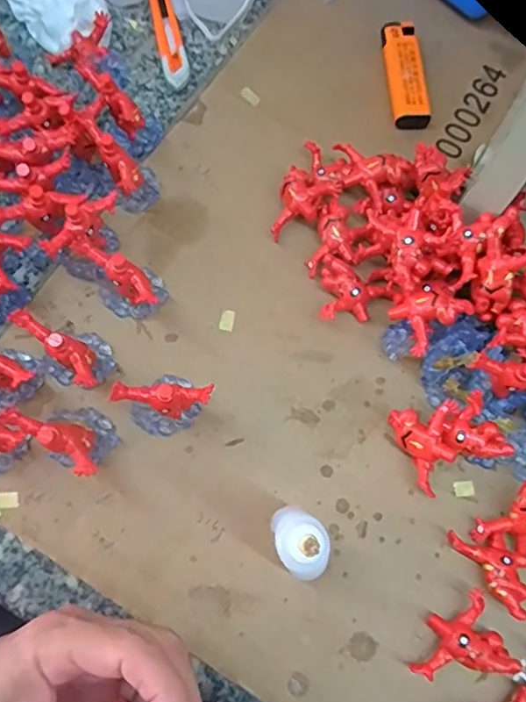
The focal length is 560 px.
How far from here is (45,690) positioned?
0.213 m

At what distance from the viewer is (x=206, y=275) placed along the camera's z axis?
339 millimetres

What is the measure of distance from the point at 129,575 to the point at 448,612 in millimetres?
163

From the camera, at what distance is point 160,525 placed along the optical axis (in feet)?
0.959

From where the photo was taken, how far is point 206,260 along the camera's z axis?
0.343 meters

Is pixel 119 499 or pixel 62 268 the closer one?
pixel 119 499

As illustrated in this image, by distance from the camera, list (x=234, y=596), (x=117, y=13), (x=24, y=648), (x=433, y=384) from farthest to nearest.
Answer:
(x=117, y=13), (x=433, y=384), (x=234, y=596), (x=24, y=648)

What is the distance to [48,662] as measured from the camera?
208 millimetres

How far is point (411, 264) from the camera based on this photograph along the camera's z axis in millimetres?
307

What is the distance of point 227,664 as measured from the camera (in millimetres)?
272

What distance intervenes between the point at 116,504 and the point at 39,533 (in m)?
0.041

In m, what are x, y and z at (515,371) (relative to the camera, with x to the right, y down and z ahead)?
(0.122, 0.010, 0.273)

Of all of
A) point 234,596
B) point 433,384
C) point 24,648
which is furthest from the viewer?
point 433,384

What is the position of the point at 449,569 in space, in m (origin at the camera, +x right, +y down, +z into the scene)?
(0.097, 0.113, 0.291)

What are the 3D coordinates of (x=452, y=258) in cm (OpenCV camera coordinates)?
(10.3, -5.0, 30.9)

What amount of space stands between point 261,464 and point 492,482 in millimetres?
127

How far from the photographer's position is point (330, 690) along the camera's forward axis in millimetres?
271

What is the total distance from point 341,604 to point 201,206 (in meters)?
0.244

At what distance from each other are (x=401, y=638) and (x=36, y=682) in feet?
0.561

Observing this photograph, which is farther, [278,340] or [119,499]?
[278,340]

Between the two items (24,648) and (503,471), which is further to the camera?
(503,471)

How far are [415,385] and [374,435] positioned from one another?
3.8 cm

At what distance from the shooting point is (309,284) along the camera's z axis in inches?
13.40
